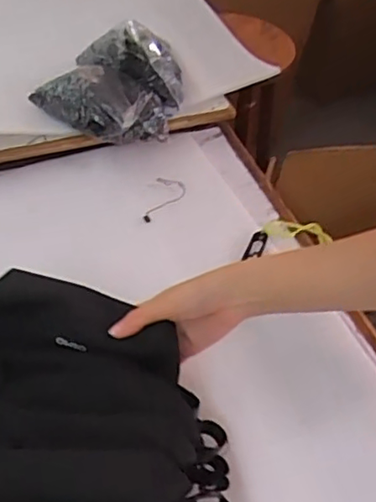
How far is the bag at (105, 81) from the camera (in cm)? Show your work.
Endpoints: (66, 125), (167, 42)
True size: about 17.6 cm
Size in the image = sqrt((167 - 66)^2 + (125 - 42)^2) = 131 px
Focal length: about 600 px
Distance = focal length * true size / size in the image = 600 * 17.6 / 131 = 80.6 cm
